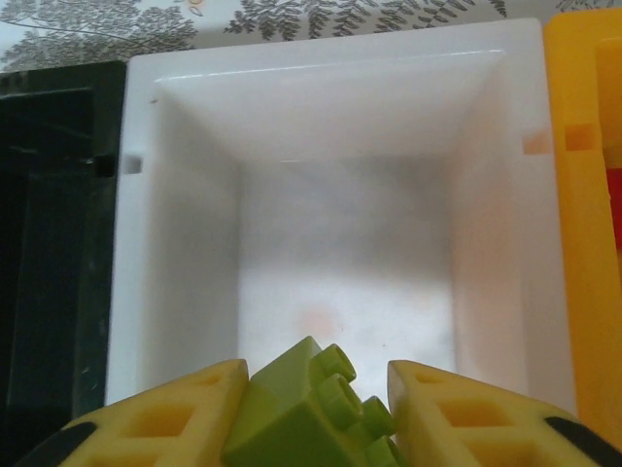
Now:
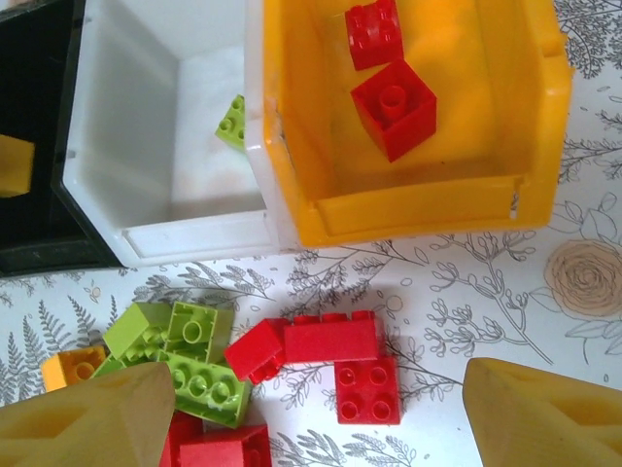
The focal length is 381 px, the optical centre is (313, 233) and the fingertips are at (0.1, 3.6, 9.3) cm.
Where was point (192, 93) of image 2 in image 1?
[270, 229]
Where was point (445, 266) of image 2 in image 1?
out of view
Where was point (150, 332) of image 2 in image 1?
out of view
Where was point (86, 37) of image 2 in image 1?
[130, 205]
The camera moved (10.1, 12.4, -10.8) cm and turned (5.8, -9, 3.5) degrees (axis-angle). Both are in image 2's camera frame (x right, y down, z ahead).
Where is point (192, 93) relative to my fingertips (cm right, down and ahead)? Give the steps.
In image 1: (270, 229)
Lens distortion: small
Corrected for the turn = (270, 229) rotated by (-5.8, 9, -3.5) degrees = (331, 268)
Disparity in y = 268 - 93 = 175 px
Pixels from centre = 268 - 233 = 35 px
Depth = (focal length * move down - pixels from centre * move ahead) / disparity = (381 * 12.4 - 35 * (-10.8)) / 175 = (4724.4 - (-378)) / 175 = 5102.4 / 175 = 29.2 cm
Right of the camera = (x - centre x) * depth / focal length = (192 - 313) * 29.2 / 381 = -9.3 cm
Down from the camera = (y - centre y) * depth / focal length = (93 - 233) * 29.2 / 381 = -10.7 cm
Offset = (right, down, depth) - fingertips = (-9.3, -10.7, 29.2) - (0.1, 3.6, 9.3) = (-9.4, -14.3, 19.9) cm
Would the fingertips close on that exact spot? no
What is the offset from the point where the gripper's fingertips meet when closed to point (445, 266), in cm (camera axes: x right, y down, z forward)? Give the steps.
In image 1: out of view, so can't triangulate
Depth ≈ 21.0 cm
Right of the camera = (x - centre x) * depth / focal length = (445 - 313) * 21.0 / 381 = 7.3 cm
Down from the camera = (y - centre y) * depth / focal length = (266 - 233) * 21.0 / 381 = 1.8 cm
Offset = (right, down, depth) - fingertips = (7.3, 1.8, 21.0) - (0.1, 3.6, 9.3) = (7.2, -1.8, 11.7) cm
Would the fingertips close on that exact spot? no
